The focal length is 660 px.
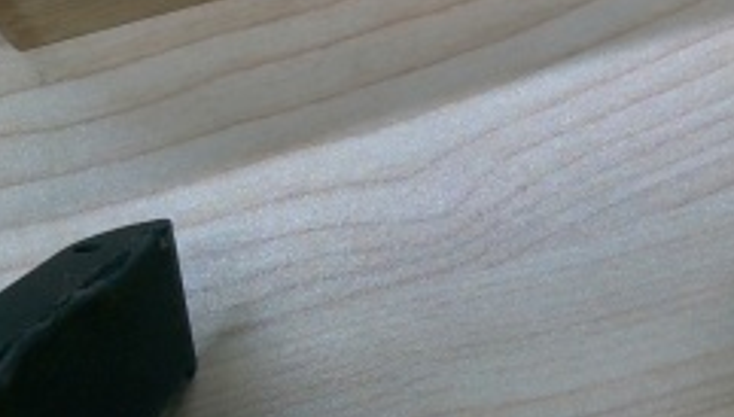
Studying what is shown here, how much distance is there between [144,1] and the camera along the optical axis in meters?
0.126

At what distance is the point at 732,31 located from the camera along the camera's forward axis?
0.114 metres

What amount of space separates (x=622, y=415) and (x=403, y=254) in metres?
0.040

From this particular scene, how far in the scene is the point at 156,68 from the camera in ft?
0.405

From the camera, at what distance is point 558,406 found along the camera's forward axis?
0.294 feet

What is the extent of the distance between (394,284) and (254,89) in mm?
43

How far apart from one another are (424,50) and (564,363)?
6.0 cm

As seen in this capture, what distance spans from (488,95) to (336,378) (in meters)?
0.054

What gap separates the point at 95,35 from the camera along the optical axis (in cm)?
12.8

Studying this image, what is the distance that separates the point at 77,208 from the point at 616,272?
0.085 m

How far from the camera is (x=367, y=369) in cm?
9.6

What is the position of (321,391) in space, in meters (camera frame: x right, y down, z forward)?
(-0.006, 0.026, 0.095)

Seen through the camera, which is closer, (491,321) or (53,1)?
(491,321)

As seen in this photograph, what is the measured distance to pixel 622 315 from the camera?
94 millimetres

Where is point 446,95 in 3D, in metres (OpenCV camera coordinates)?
(0.014, -0.019, 0.114)

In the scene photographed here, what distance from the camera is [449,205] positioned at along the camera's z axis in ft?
0.346

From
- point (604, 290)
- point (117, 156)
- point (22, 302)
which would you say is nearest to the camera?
point (22, 302)

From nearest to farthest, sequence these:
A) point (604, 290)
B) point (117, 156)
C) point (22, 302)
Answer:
1. point (22, 302)
2. point (604, 290)
3. point (117, 156)

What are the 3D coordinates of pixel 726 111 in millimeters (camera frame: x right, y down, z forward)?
(61, -17, 107)

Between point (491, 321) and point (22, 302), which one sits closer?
point (22, 302)

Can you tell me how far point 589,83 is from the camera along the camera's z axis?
0.369 feet

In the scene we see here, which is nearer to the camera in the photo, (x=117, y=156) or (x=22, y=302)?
(x=22, y=302)

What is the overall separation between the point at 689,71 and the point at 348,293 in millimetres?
71
